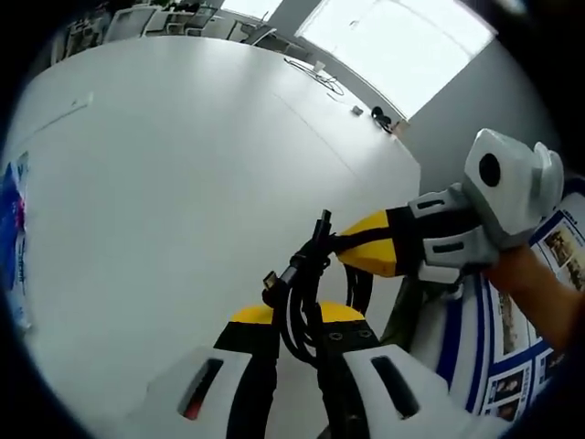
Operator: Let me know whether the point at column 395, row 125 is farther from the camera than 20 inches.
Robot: yes
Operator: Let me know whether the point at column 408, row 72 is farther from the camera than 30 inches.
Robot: yes
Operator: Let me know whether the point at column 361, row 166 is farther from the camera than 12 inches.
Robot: yes
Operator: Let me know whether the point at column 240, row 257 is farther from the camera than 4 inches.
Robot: yes
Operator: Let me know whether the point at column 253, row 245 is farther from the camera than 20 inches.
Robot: no
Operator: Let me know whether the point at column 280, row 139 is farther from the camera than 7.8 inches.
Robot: yes
